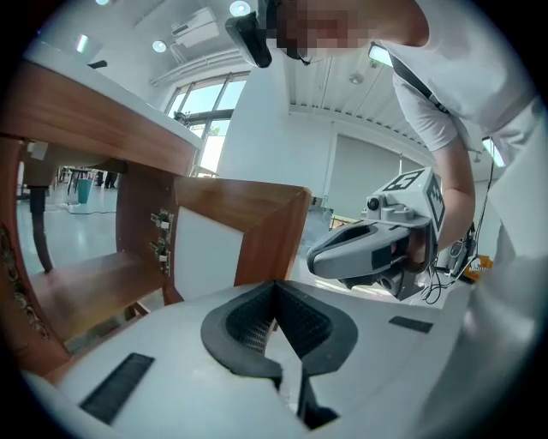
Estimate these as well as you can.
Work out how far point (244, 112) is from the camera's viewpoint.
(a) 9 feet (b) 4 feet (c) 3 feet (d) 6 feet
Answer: a
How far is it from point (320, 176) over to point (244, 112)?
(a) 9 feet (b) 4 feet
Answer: a
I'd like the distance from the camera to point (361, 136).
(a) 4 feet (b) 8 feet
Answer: b
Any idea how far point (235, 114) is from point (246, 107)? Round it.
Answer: 1 foot.
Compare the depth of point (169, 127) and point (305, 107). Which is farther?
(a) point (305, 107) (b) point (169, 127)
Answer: a
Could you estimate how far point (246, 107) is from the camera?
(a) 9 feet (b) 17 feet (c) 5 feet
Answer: a
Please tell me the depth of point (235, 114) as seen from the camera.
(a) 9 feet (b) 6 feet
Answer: a
